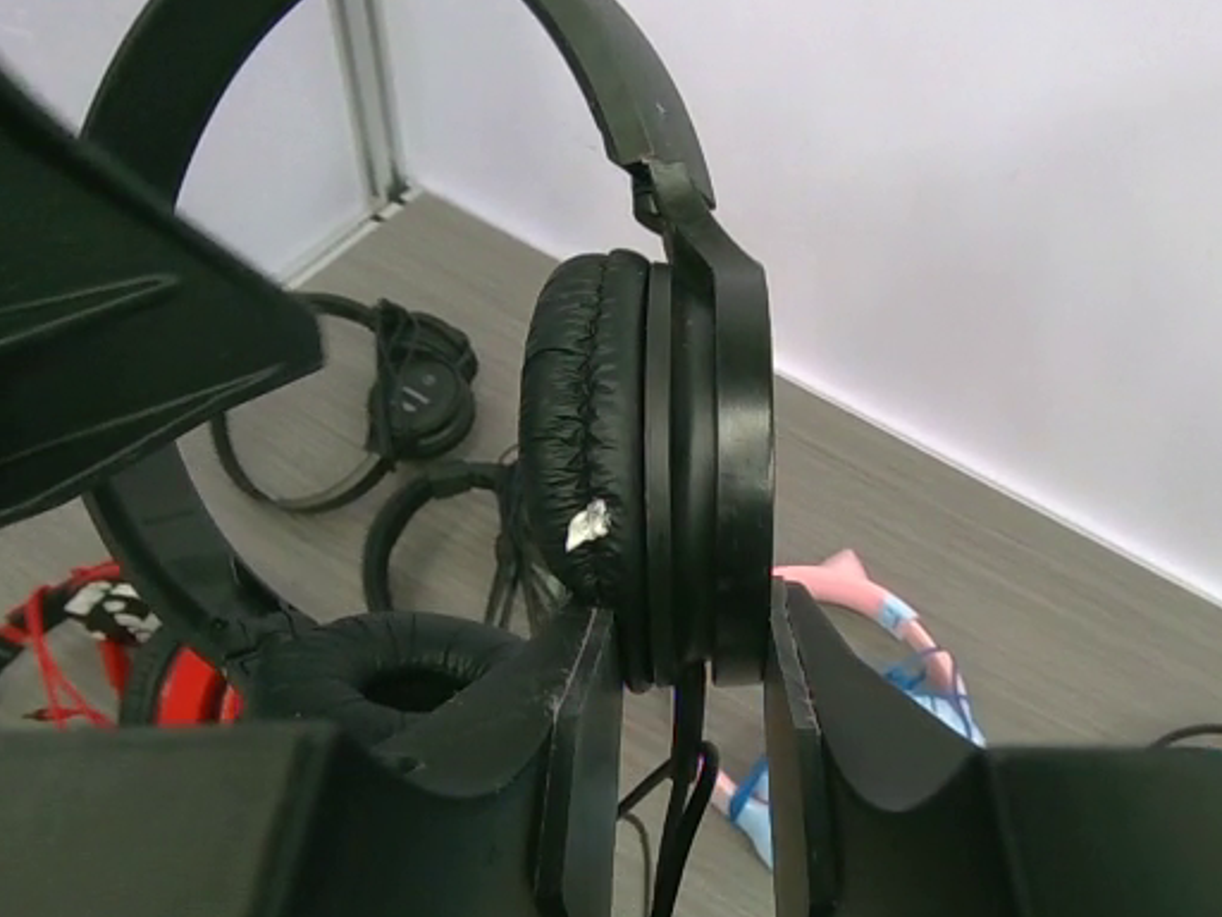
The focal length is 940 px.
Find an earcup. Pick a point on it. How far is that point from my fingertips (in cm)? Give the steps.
Where the fingertips would meet: pixel (697, 601), depth: about 14.9 cm
Earcup: pixel (581, 380), depth: about 13.0 cm
Ahead = object depth - fingertip depth = 13.0 - 14.9 = -1.9 cm
Right of the fingertips: about -1.6 cm
Down from the fingertips: about -3.3 cm
Distance = sqrt(ahead^2 + right^2 + down^2) = sqrt((-1.9)^2 + (-1.6)^2 + (-3.3)^2) = 4.1 cm
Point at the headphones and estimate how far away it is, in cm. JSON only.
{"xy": [421, 407], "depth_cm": 61.9}
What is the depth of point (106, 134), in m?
0.172
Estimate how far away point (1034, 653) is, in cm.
64.7
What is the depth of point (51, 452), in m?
0.144
